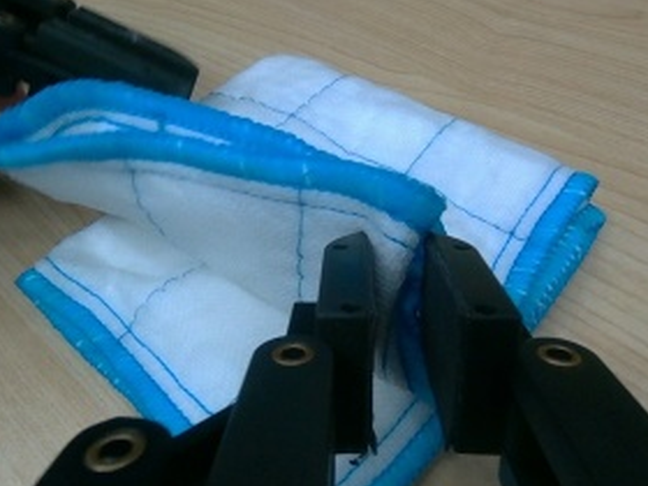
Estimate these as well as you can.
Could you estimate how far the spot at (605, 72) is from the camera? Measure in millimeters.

207mm.

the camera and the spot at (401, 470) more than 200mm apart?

no

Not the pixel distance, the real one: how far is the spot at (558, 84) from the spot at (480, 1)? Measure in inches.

Around 3.0in.

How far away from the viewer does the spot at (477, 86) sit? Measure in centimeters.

About 21.3cm.

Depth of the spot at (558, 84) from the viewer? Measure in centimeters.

About 20.6cm from the camera.

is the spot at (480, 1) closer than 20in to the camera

yes

